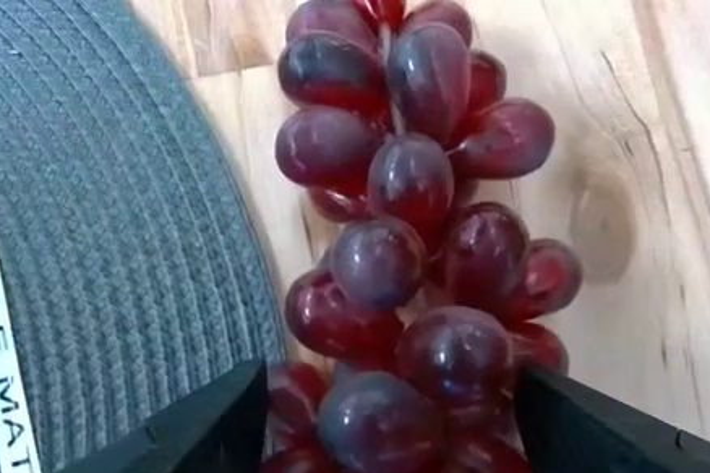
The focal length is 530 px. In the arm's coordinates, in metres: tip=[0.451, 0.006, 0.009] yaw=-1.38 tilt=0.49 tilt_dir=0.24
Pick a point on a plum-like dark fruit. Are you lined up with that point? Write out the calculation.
Plum-like dark fruit: at (380, 430)
Going straight down, the gripper lands at: (402, 388)
Error right in the image ≈ -0.005 m
Error up in the image ≈ -0.006 m
Image right, in the arm's axes = (cos(yaw), sin(yaw)) = (cos(-1.38), sin(-1.38)) = (0.190, -0.982)
Image up, in the arm's axes = (-sin(yaw), cos(yaw)) = (0.982, 0.190)
Move = error right × image right + error up × image up = -0.005 × (0.190, -0.982) + (-0.006) × (0.982, 0.190) = (-0.007, 0.004) m
New position = tip + move = (0.451, 0.006) + (-0.007, 0.004) = (0.444, 0.010) m
Distance to move = √((-0.007)² + 0.004²) = 0.008 m
Lined up (within 0.02 m)? 0.008 < 0.02, so yes
